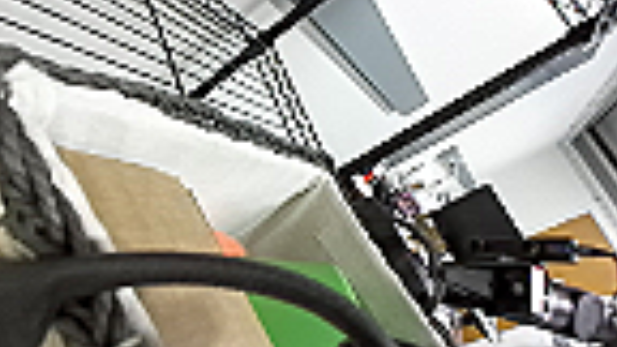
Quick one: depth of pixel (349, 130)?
Approx. 1.50 metres
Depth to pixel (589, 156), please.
Approx. 3.72 metres
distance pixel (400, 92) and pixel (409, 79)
Approx. 0.06 metres
